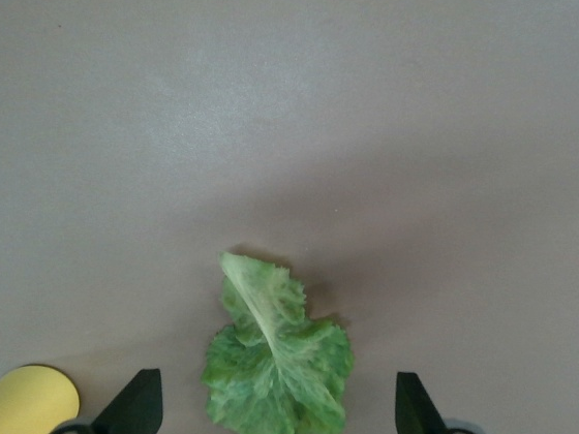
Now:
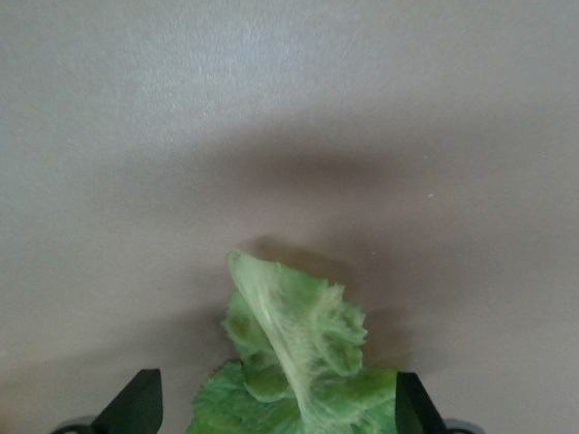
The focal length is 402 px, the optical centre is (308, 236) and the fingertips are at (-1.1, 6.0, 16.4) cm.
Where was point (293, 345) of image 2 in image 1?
[260, 304]
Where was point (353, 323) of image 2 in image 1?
[296, 291]
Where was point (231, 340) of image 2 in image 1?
[225, 310]
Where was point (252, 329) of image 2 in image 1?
[237, 300]
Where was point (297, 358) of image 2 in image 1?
[263, 313]
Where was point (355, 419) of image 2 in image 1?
[309, 356]
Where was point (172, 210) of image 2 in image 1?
[184, 233]
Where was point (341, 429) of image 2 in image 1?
[300, 363]
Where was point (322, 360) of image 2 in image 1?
[280, 315]
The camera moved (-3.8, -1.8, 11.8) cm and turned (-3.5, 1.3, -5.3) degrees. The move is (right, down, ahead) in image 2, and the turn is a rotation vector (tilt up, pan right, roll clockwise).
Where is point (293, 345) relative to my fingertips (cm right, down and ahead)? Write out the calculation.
In image 1: (260, 304)
Lens distortion: small
With the camera's turn undone = (260, 304) rotated by (3.5, -1.3, 5.3) degrees = (246, 274)
Disparity in y = 274 - 345 = -71 px
Pixels from centre = 274 - 236 = 38 px
Depth = (focal length · move down - pixels from centre · move ahead) / disparity = (402 · (-1.8) - 38 · 11.8) / (-71) = (-723.6 - 448.4) / (-71) = -1172 / (-71) = 16.5 cm
Right of the camera = (x - centre x) · depth / focal length = (293 - 308) · 16.5 / 402 = -0.6 cm
Down from the camera = (y - centre y) · depth / focal length = (345 - 236) · 16.5 / 402 = 4.5 cm
From the fingertips = (right, down, depth) - fingertips = (-0.6, 4.5, 16.5) - (-1.1, 6.0, 16.4) = (0.5, -1.5, 0.1) cm
Between the fingers? maybe
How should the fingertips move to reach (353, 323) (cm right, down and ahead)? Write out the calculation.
In image 1: (296, 291)
Lens distortion: small
With the camera's turn undone = (296, 291) rotated by (3.5, -1.3, 5.3) degrees = (283, 264)
Disparity in x = 283 - 353 = -70 px
Pixels from centre = 283 - 308 = -25 px
Depth = (focal length · move right - pixels from centre · move ahead) / disparity = (402 · (-3.8) - (-25) · 11.8) / (-70) = (-1527.6 - (-295)) / (-70) = -1232.6 / (-70) = 17.6 cm
Right of the camera = (x - centre x) · depth / focal length = (353 - 308) · 17.6 / 402 = 2.0 cm
Down from the camera = (y - centre y) · depth / focal length = (323 - 236) · 17.6 / 402 = 3.8 cm
From the fingertips = (right, down, depth) - fingertips = (2.0, 3.8, 17.6) - (-1.1, 6.0, 16.4) = (3.1, -2.2, 1.2) cm
Between the fingers? no
